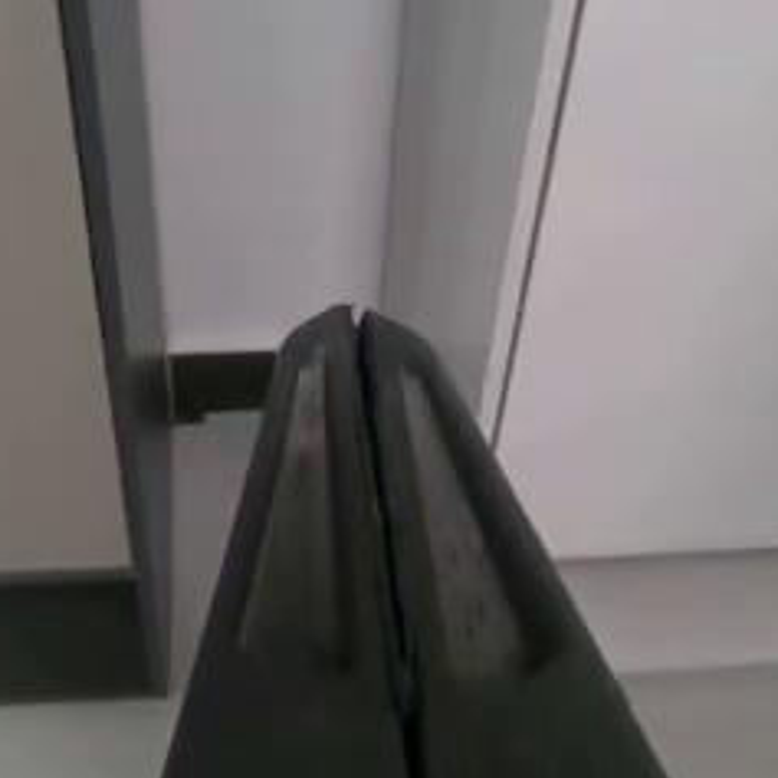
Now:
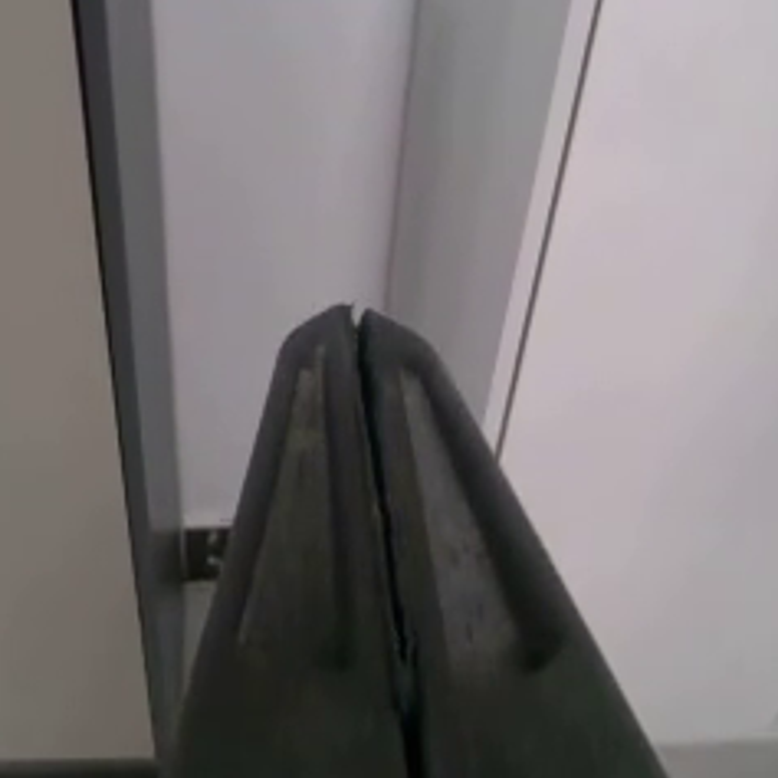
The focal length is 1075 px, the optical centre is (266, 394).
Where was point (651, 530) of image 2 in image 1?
[747, 208]
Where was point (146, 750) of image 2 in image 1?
[120, 560]
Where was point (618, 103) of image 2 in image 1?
out of view
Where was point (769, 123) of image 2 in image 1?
out of view
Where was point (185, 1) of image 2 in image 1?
out of view
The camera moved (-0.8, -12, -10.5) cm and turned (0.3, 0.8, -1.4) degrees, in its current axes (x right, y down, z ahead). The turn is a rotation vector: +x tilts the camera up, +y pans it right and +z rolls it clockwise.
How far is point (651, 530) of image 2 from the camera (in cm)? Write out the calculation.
Match in image 1: (747, 208)
Lens distortion: small
With the camera's turn undone = (747, 208) rotated by (-0.3, -0.8, 1.4) degrees = (733, 226)
Shift in y = 226 - 530 = -304 px
Pixels from centre = 226 - 394 = -168 px
Depth = (focal length · move down - pixels from centre · move ahead) / shift = (1075 · (-12) - (-168) · (-10.5)) / (-304) = (-12900 - 1764) / (-304) = -14664 / (-304) = 48.2 cm
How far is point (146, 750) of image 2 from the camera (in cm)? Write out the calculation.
Match in image 1: (120, 560)
Lens distortion: small
With the camera's turn undone = (120, 560) rotated by (-0.3, -0.8, 1.4) degrees = (100, 562)
Shift in y = 562 - 750 = -188 px
Pixels from centre = 562 - 394 = 168 px
Depth = (focal length · move down - pixels from centre · move ahead) / shift = (1075 · (-12) - 168 · (-10.5)) / (-188) = (-12900 - (-1764)) / (-188) = -11136 / (-188) = 59.2 cm
